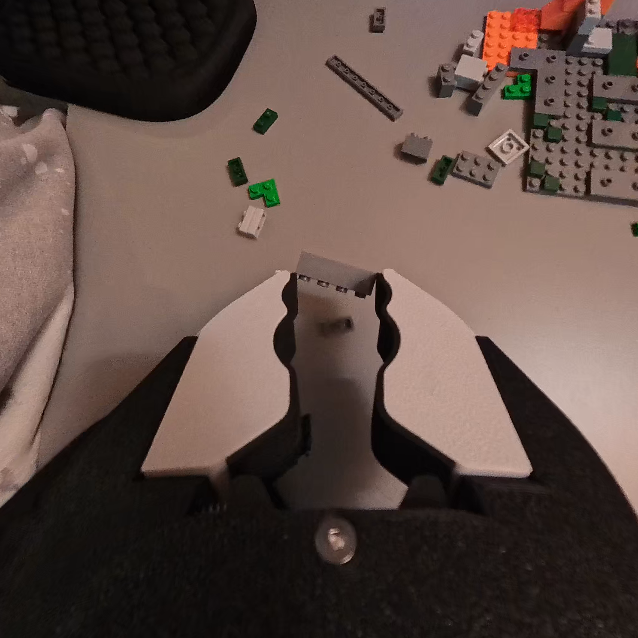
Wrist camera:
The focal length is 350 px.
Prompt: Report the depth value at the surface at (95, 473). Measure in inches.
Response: 2.6 inches

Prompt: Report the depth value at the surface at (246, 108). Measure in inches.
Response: 8.6 inches

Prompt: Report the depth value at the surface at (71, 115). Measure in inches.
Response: 9.1 inches

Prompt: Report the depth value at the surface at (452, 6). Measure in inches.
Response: 8.5 inches

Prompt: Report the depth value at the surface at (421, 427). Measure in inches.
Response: 2.8 inches

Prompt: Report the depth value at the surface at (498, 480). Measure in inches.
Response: 2.4 inches

